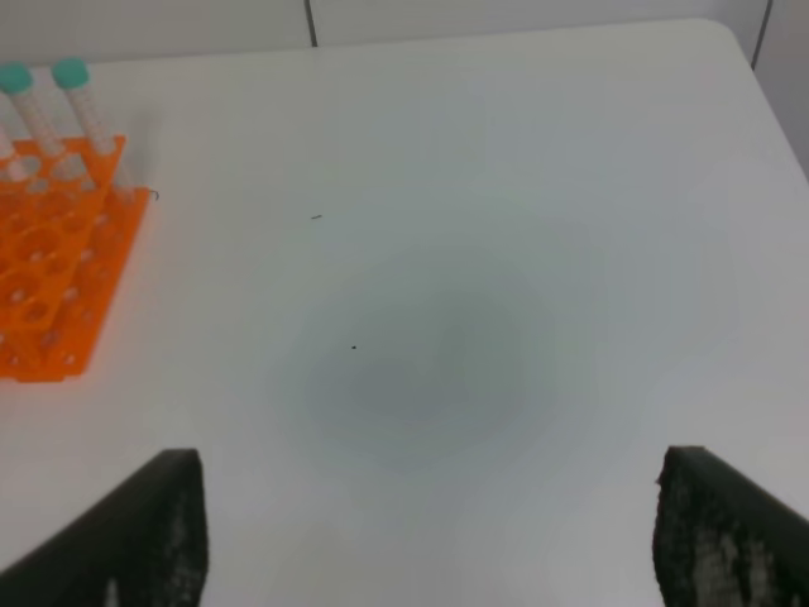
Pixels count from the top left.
Is it a move to the right to line the TCP up with the rack @ (49, 285)?
no
Tool tip moves 0.6 m along its heading. Still short of the rack @ (49, 285) afterwards?
no
